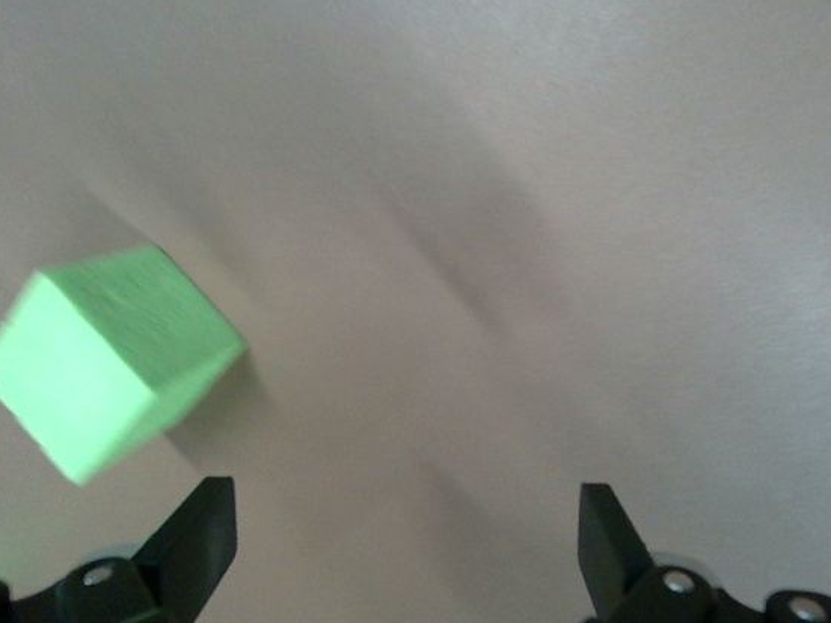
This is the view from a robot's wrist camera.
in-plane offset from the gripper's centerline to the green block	4 inches to the left, 1 inch up
